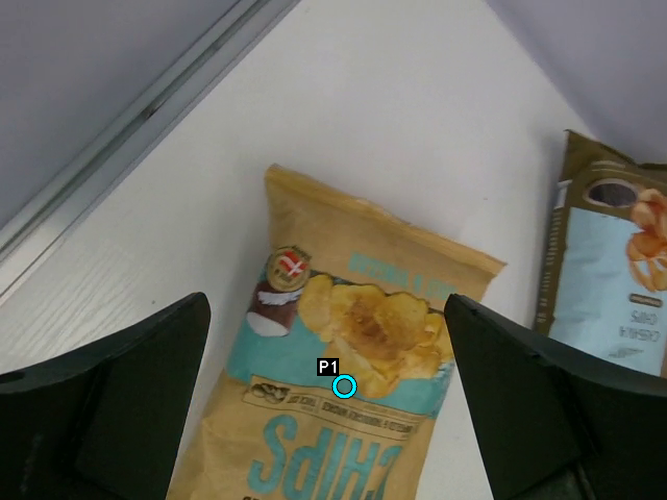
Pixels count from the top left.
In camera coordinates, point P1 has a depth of 11 inches.
